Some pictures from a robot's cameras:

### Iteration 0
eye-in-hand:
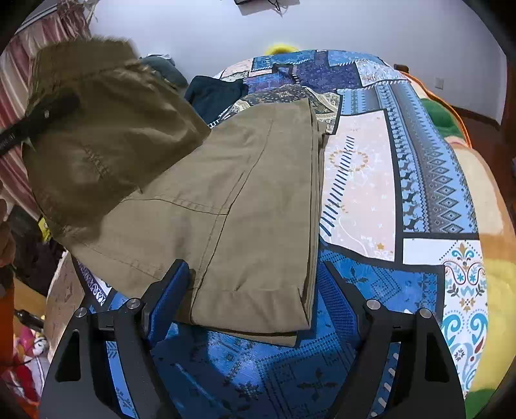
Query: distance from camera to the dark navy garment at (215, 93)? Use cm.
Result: 48.7
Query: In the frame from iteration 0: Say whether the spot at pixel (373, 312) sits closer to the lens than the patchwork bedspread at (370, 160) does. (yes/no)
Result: yes

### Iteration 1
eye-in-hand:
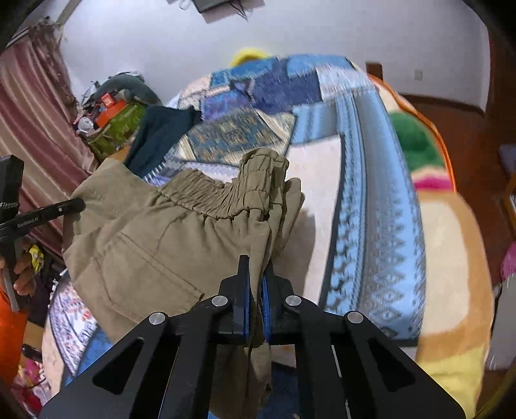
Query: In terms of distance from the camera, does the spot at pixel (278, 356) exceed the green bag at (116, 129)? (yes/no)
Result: no
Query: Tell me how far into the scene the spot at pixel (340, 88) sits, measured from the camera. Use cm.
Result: 32.6
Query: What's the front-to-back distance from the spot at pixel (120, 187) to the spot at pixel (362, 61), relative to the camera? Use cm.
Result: 68.2
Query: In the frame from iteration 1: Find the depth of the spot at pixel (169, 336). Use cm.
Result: 6.1

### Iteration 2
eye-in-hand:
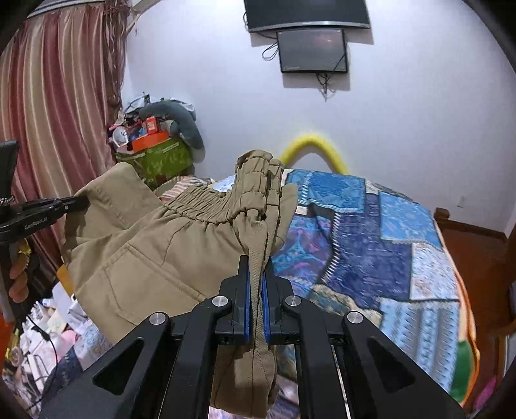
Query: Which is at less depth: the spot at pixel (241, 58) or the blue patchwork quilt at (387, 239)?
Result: blue patchwork quilt at (387, 239)
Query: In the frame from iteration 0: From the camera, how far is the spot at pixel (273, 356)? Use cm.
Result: 8.5
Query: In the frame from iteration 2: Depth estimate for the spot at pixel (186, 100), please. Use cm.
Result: 135.4
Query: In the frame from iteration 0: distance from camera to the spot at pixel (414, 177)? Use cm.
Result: 15.6
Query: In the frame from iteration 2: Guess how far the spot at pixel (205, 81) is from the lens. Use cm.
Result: 120.9
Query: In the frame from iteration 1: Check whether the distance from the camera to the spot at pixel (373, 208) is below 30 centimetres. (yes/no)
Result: yes
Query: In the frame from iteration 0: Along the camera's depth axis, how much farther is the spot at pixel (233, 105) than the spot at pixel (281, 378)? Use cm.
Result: 31.8
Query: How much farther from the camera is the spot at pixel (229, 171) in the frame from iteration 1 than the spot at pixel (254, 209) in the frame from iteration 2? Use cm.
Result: 14.9
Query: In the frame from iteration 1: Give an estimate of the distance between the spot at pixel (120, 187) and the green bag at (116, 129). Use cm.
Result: 144.8
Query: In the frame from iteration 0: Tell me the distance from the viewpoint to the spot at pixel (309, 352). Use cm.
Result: 8.4
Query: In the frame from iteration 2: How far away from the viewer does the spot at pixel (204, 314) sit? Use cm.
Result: 6.8
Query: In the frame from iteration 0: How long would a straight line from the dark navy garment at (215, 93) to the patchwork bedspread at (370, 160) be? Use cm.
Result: 46.2
